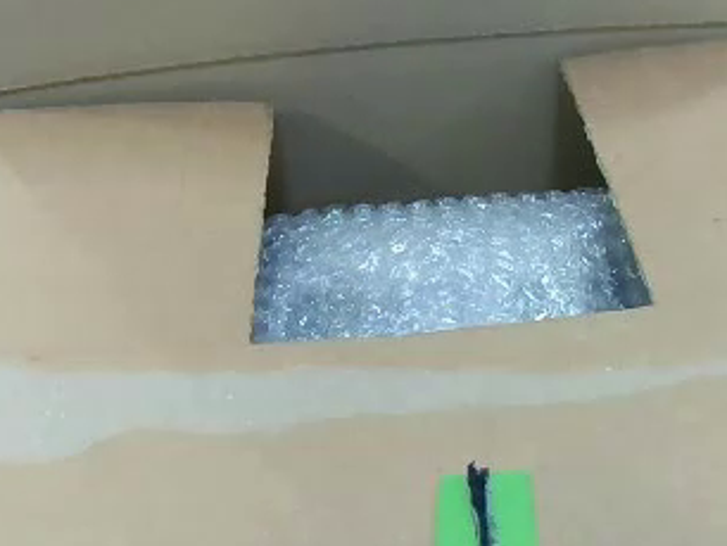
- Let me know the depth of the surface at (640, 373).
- It's roughly 0.183 m from the lens.
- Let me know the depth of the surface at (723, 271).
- It's roughly 0.200 m from the lens.
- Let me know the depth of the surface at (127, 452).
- It's roughly 0.174 m from the lens.
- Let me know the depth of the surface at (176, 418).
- It's roughly 0.179 m from the lens.
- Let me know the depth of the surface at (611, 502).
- It's roughly 0.154 m from the lens.
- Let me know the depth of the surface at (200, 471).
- It's roughly 0.169 m from the lens.
